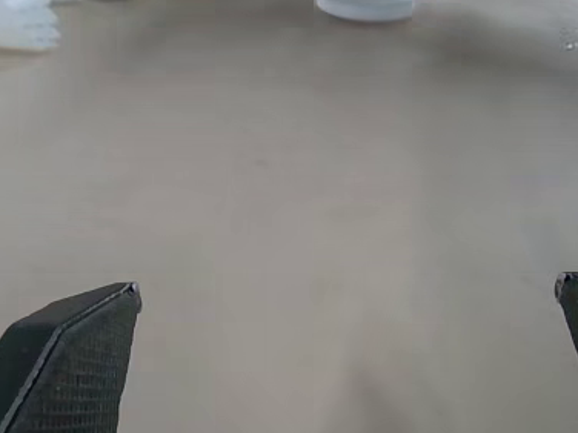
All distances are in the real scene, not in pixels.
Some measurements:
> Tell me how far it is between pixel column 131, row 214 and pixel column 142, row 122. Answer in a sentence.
The actual distance between pixel column 131, row 214 and pixel column 142, row 122 is close to 7.4 cm.
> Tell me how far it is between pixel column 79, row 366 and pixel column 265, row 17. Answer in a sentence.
The actual distance between pixel column 79, row 366 and pixel column 265, row 17 is close to 35.5 cm.
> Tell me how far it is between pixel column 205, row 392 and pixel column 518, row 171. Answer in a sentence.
The actual distance between pixel column 205, row 392 and pixel column 518, row 171 is close to 15.5 cm.
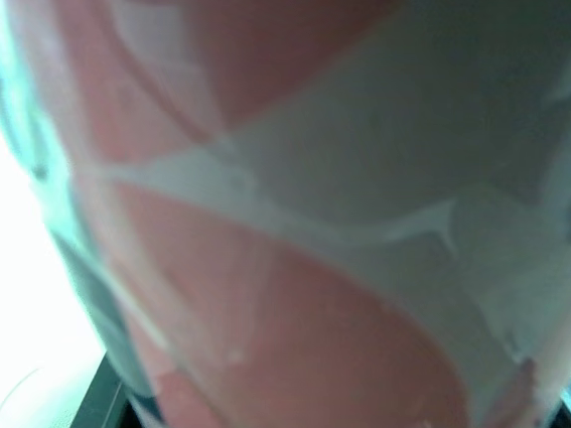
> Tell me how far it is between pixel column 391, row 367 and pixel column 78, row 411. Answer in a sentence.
The actual distance between pixel column 391, row 367 and pixel column 78, row 411 is close to 5.5 cm.
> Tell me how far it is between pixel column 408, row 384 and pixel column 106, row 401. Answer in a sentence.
The actual distance between pixel column 408, row 384 and pixel column 106, row 401 is close to 5.0 cm.
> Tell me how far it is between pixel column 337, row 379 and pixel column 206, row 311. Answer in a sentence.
The actual distance between pixel column 337, row 379 and pixel column 206, row 311 is close to 4.9 cm.
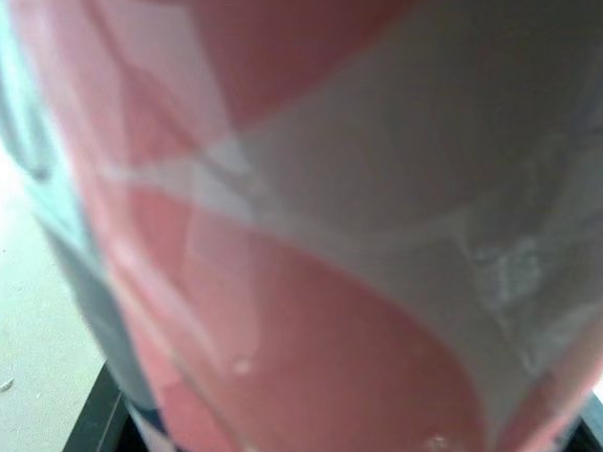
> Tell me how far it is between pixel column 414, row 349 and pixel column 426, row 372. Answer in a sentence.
The actual distance between pixel column 414, row 349 and pixel column 426, row 372 is close to 0.5 cm.
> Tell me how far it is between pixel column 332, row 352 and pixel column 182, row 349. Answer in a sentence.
The actual distance between pixel column 332, row 352 and pixel column 182, row 349 is close to 2.7 cm.
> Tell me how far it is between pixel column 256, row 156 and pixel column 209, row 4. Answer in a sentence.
The actual distance between pixel column 256, row 156 and pixel column 209, row 4 is close to 3.4 cm.
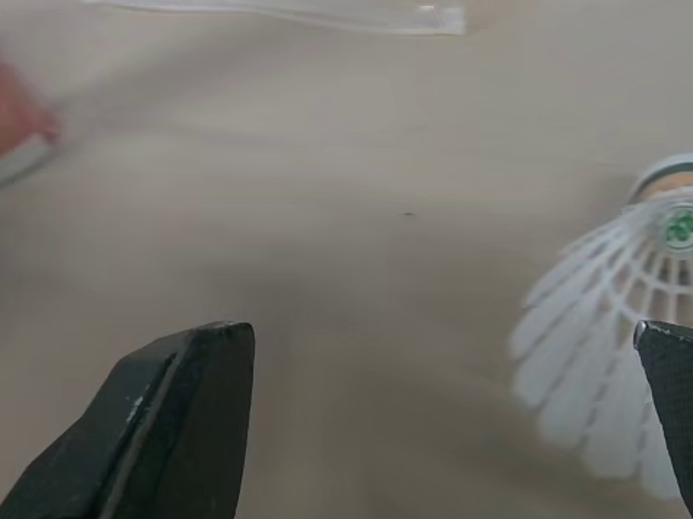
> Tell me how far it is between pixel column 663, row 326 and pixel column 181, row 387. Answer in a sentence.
The actual distance between pixel column 663, row 326 and pixel column 181, row 387 is close to 7.8 cm.
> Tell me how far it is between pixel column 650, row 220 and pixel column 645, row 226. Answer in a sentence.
The actual distance between pixel column 650, row 220 and pixel column 645, row 226 is close to 0.2 cm.
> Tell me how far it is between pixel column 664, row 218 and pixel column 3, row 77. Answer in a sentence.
The actual distance between pixel column 664, row 218 and pixel column 3, row 77 is close to 26.1 cm.
